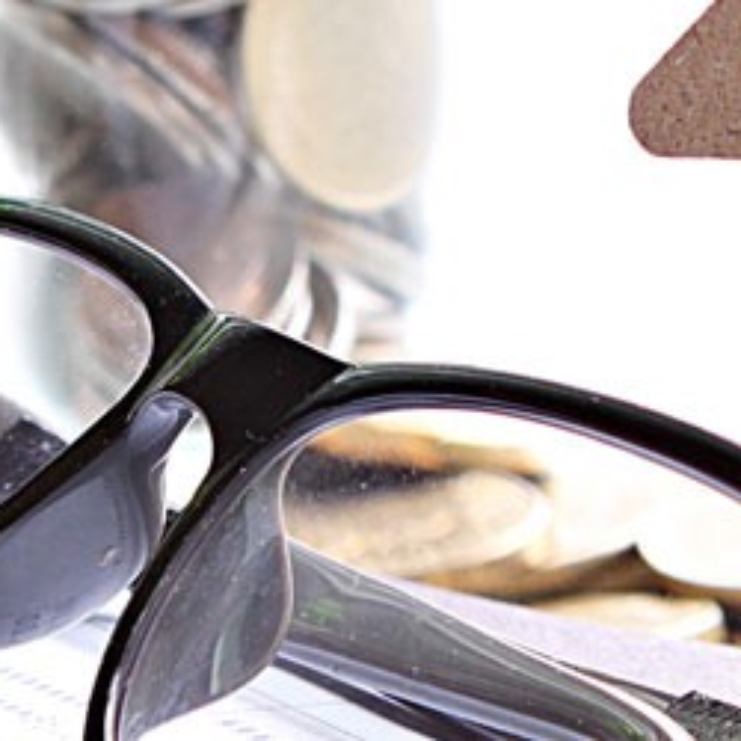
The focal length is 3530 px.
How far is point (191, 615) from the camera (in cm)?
27.9
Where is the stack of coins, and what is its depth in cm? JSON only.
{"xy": [558, 537], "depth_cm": 30.4}
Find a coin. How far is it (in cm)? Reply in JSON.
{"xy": [422, 523], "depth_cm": 29.3}
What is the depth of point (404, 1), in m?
0.395
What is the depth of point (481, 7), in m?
0.398
